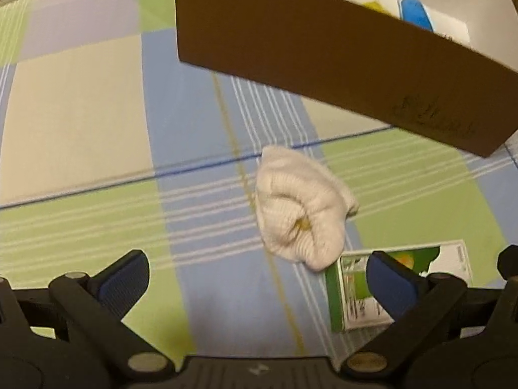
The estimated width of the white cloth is 6.5 cm.
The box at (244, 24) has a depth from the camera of 29.7 cm.
